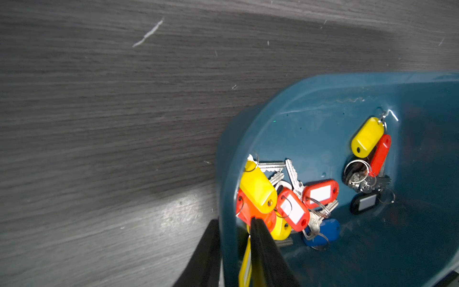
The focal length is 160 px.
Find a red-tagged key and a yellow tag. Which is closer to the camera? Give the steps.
Red-tagged key: pixel (292, 209), depth ≈ 13.1 cm
Yellow tag: pixel (365, 140), depth ≈ 15.5 cm
Comparison: 13.1 < 15.5
Answer: red-tagged key
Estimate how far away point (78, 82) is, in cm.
8.7
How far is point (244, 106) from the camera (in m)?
0.12
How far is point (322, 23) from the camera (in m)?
0.14
